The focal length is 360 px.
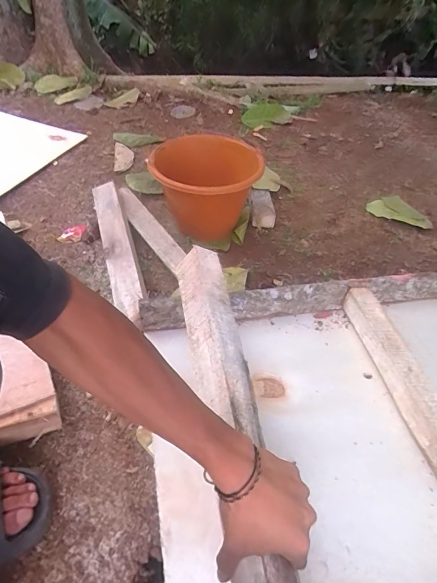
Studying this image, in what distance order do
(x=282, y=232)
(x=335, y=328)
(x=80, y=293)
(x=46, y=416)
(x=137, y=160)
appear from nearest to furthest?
(x=80, y=293) < (x=46, y=416) < (x=335, y=328) < (x=282, y=232) < (x=137, y=160)

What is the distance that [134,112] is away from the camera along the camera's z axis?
4.578ft

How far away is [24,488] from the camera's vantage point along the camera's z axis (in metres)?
0.466

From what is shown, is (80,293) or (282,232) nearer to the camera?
(80,293)

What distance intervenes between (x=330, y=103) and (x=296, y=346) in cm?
138.1

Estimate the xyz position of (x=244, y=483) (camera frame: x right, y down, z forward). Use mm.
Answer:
(23, 172, 322)

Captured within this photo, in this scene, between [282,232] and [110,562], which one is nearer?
[110,562]

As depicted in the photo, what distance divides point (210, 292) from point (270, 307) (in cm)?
20.2

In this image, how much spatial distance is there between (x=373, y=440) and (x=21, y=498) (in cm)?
48.8

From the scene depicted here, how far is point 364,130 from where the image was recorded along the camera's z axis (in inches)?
50.11

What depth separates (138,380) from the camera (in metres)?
0.299

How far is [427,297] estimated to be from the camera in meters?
0.726

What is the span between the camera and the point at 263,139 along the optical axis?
122.4 centimetres

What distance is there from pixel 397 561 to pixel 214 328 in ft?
1.199

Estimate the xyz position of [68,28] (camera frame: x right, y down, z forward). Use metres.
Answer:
(-0.628, -1.104, 1.506)

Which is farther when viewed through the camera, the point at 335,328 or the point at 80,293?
the point at 335,328

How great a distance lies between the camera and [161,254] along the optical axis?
79.8cm

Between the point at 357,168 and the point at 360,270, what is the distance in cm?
45.0

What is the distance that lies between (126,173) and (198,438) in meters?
0.881

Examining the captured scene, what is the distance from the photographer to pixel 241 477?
0.321m

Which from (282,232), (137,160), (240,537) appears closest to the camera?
(240,537)

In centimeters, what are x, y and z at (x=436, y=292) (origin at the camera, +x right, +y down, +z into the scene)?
(43.9, 0.3, 72.5)

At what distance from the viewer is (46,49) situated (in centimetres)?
154.7
